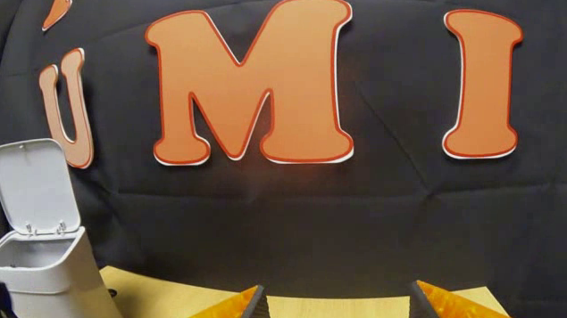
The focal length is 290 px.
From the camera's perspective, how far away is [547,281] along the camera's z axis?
18.41 inches

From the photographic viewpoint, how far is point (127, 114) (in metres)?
0.522

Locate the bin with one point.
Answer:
(45, 280)

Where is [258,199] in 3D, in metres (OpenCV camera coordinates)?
(-0.047, 0.084, 0.518)

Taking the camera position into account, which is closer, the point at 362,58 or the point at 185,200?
the point at 362,58

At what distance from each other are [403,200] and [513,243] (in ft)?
1.050

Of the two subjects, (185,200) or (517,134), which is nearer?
(517,134)

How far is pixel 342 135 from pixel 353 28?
0.200 m

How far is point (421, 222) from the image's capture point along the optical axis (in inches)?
18.99

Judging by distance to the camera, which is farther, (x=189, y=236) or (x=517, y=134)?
(x=189, y=236)

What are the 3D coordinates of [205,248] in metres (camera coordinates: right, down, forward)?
(-0.173, 0.217, 0.579)

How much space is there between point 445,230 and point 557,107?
38.0 centimetres

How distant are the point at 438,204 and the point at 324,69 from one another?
0.341 m

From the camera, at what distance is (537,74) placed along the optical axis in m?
0.363

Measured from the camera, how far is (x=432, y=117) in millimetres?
425

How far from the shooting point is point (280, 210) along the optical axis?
518mm

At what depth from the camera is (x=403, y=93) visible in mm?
422

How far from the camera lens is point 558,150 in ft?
1.278
